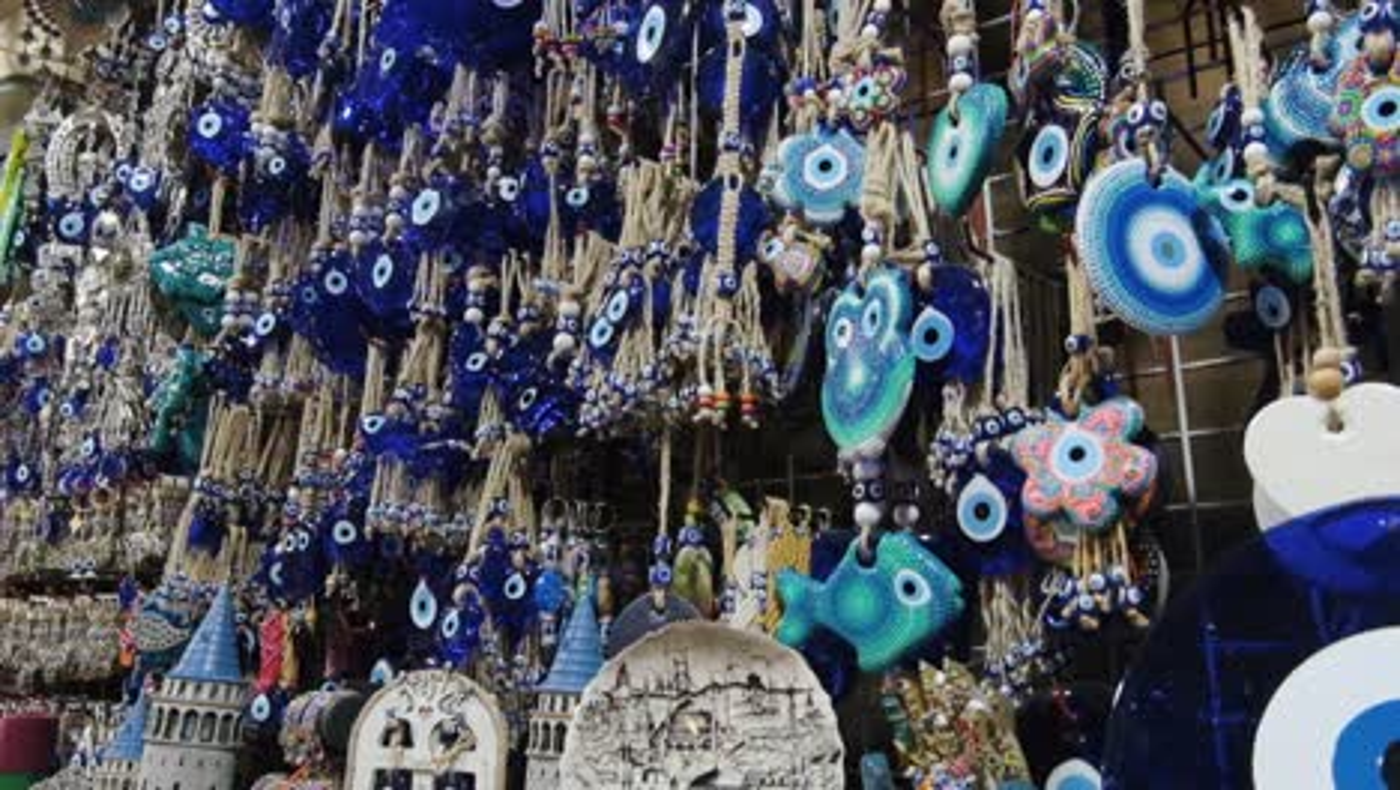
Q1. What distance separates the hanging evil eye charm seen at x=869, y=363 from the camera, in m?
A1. The hanging evil eye charm seen at x=869, y=363 sits about 0.986 meters away.

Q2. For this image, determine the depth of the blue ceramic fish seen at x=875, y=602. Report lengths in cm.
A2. Roughly 97.0 centimeters from the viewpoint.

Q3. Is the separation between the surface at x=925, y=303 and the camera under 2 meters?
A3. Yes.

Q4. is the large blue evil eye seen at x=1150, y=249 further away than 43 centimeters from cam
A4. Yes.

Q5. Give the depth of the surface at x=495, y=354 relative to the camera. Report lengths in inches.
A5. The surface at x=495, y=354 sits about 47.5 inches away.

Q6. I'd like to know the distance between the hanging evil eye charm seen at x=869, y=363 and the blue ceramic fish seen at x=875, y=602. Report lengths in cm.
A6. roughly 12.0 centimeters

